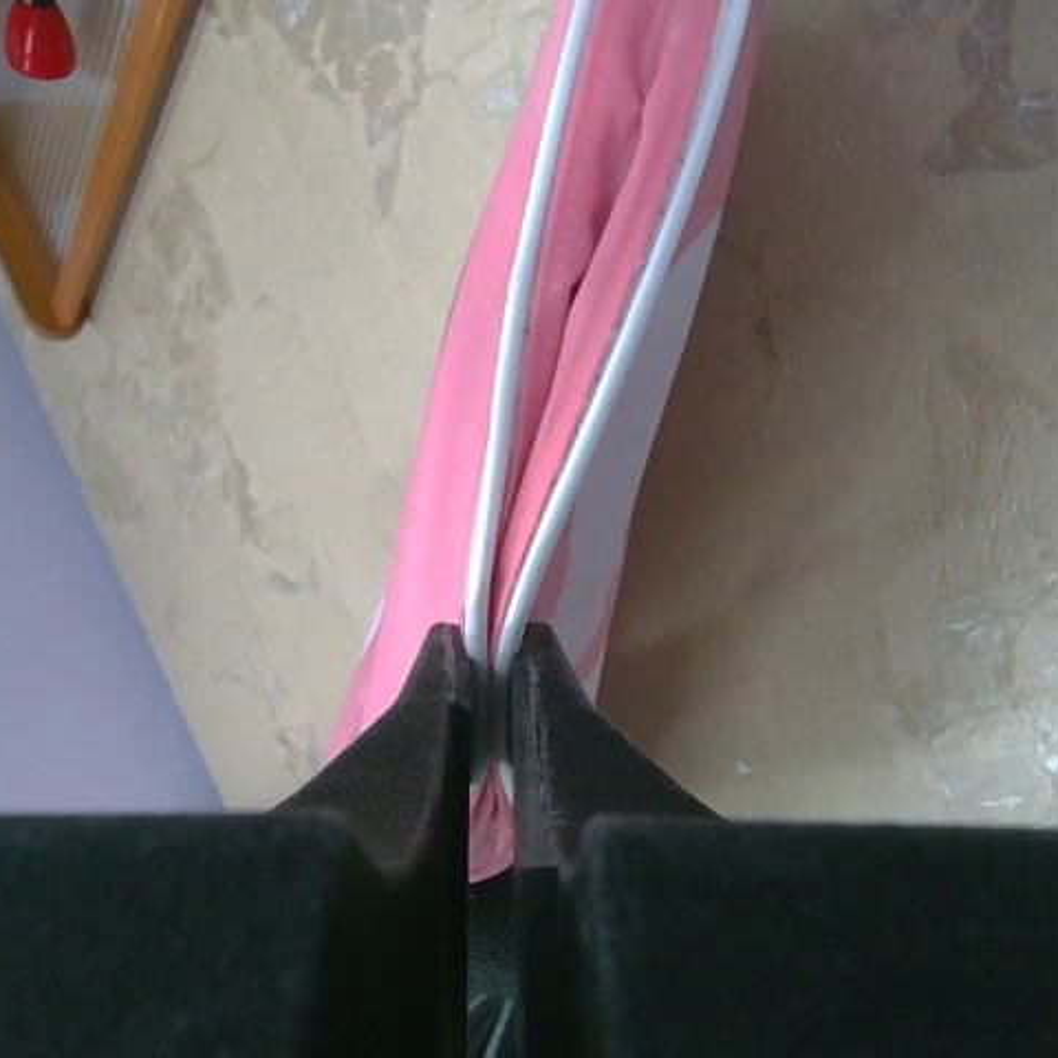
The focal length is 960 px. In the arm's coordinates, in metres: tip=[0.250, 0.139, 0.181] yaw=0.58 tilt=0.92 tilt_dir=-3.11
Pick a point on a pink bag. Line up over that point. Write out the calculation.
Pink bag: pixel (516, 541)
Going straight down, the gripper lands at: (982, 406)
Offset right in the image ≈ 0.009 m (as if seen from straight overhead; perspective puts the point's pixel left of the landing spot)
Offset up in the image ≈ 0.023 m (as if seen from straight overhead; perspective puts the point's pixel below the landing spot)
Image right, in the arm's axes = (cos(yaw), sin(yaw)) = (cos(0.58), sin(0.58)) = (0.836, 0.548)
Image up, in the arm's axes = (-sin(yaw), cos(yaw)) = (-0.548, 0.836)
Move = offset right · image right + offset up · image up = 0.009 · (0.836, 0.548) + 0.023 · (-0.548, 0.836) = (-0.005, 0.024) m
New position = tip + move = (0.250, 0.139) + (-0.005, 0.024) = (0.245, 0.163) m
Length of the move = √((-0.005)² + 0.024²) = 0.025 m
Already lined up (within 0.02 m)? 0.025 ≥ 0.02, so no
